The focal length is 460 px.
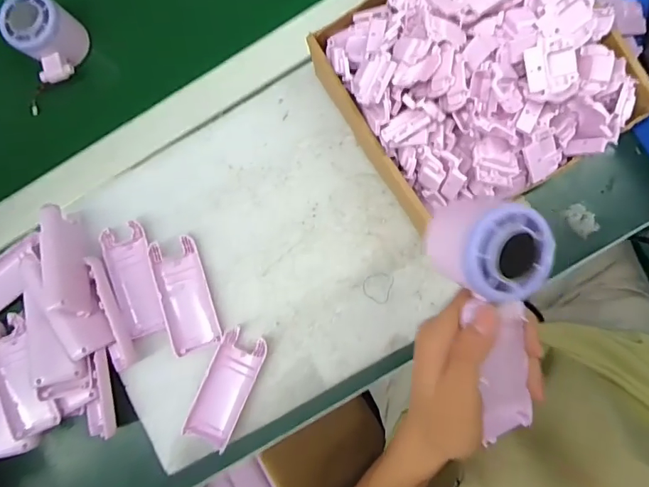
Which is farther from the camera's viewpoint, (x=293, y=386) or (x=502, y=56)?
(x=293, y=386)

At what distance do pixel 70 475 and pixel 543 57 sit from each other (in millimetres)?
551

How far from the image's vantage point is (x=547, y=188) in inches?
16.27

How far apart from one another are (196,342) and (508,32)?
0.364 m

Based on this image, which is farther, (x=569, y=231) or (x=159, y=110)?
(x=159, y=110)

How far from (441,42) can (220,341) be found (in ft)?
1.012

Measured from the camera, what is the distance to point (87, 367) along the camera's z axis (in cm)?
42.4

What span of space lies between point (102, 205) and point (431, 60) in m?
0.335

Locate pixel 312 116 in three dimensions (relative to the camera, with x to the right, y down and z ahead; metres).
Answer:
(-0.011, -0.122, 0.439)

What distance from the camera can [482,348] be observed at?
0.272m

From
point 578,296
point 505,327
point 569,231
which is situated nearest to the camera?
point 505,327

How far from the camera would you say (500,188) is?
334 millimetres

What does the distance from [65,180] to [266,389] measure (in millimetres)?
288

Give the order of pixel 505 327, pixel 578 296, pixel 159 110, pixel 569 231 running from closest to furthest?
1. pixel 505 327
2. pixel 569 231
3. pixel 159 110
4. pixel 578 296

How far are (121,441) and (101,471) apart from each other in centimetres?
3.2

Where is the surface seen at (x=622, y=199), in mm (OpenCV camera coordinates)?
(268, -40, 402)

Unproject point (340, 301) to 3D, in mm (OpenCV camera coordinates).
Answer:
(15, 53, 425)

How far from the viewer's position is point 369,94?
33.1 cm

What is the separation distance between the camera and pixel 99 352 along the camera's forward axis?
16.85 inches

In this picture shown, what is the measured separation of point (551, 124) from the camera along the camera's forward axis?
354 mm

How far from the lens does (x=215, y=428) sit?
1.345 feet

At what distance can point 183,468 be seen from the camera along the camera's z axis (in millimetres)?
437

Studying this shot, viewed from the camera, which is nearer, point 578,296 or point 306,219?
point 306,219
